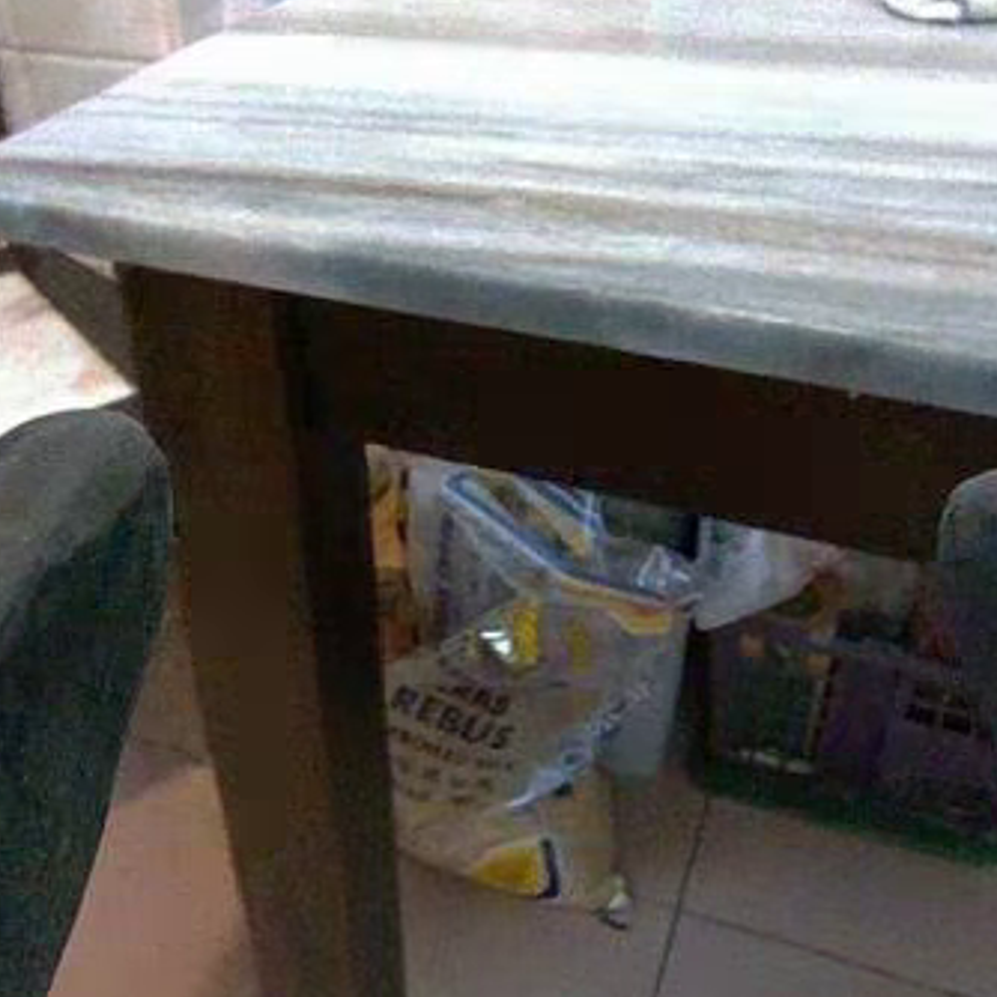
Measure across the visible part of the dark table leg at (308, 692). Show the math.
Actual size ≈ 7.8 cm
Endpoints: (205, 712), (378, 679)
Apparent size = √((378 − 205)² + (712 − 679)²) = 176 px
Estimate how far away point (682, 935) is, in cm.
94.2
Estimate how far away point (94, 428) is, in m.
0.09
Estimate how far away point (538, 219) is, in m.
0.36
